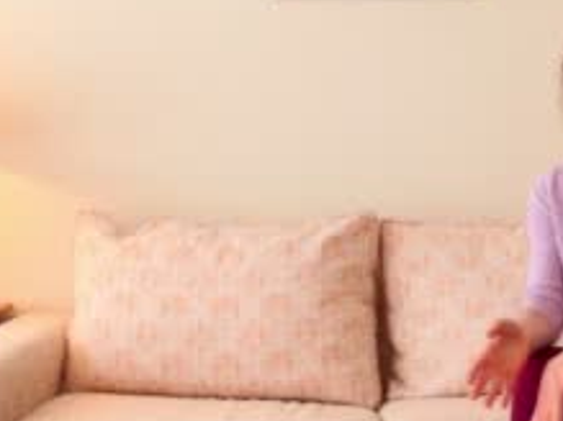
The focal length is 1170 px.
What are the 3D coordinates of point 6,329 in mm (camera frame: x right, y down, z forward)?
(-605, 268, 2668)

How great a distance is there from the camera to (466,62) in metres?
3.01

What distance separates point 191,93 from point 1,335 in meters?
0.83

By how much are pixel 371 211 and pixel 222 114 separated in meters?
0.46

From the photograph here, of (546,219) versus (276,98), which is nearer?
(546,219)

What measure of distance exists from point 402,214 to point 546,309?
34.8 inches

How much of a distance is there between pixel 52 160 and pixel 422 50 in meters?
0.99

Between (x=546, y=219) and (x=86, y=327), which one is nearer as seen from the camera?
(x=546, y=219)

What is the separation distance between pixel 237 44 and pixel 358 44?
12.2 inches

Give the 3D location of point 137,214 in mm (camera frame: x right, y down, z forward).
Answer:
(-367, 12, 3081)

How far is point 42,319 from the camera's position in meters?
2.86

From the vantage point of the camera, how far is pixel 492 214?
9.89 feet

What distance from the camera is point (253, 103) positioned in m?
3.05

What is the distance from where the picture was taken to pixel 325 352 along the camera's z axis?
260 centimetres

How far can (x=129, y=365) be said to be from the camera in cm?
265

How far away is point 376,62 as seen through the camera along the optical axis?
9.94ft

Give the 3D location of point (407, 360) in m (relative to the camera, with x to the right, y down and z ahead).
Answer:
(0.29, 0.35, 2.67)

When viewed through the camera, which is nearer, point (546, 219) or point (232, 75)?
point (546, 219)

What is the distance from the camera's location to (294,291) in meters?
2.64

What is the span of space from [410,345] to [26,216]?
108 cm

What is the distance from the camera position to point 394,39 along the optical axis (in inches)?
119
